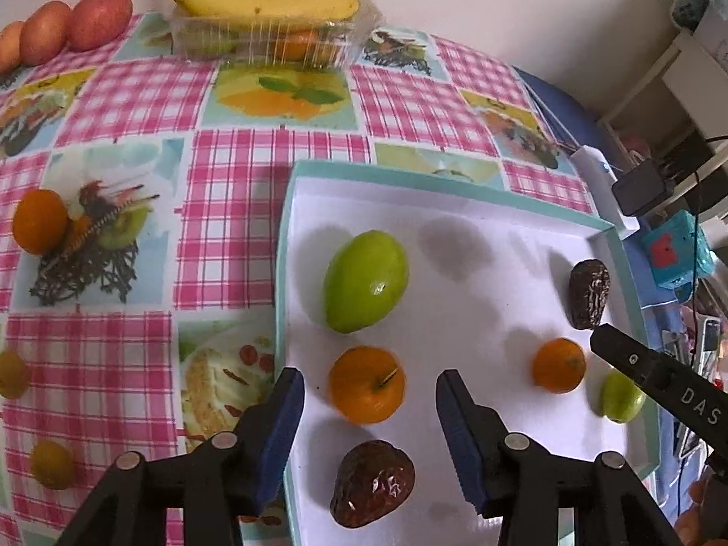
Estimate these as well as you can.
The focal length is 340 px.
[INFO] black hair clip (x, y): black hair clip not visible
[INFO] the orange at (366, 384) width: 4 centimetres
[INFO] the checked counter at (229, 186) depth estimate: 19 centimetres
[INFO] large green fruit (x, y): (365, 279)
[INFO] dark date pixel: (372, 483)
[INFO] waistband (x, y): waistband not visible
